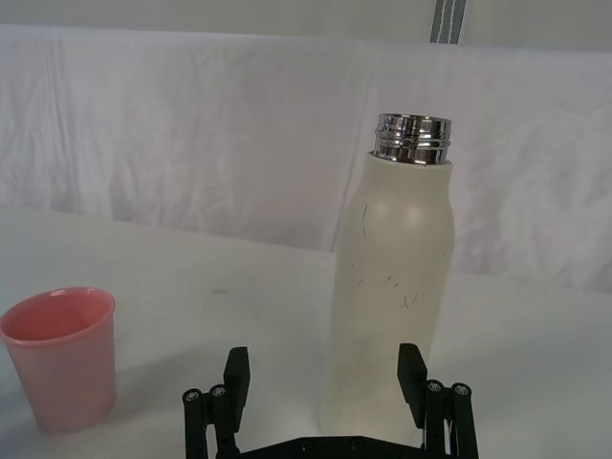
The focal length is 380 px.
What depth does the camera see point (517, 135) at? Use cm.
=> roughly 53.6 centimetres
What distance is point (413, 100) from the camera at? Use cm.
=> roughly 54.5 centimetres
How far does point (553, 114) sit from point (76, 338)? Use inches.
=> roughly 24.1 inches
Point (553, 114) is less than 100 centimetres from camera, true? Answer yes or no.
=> yes
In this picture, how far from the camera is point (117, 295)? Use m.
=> roughly 0.437 metres
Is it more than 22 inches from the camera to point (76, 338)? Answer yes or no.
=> no
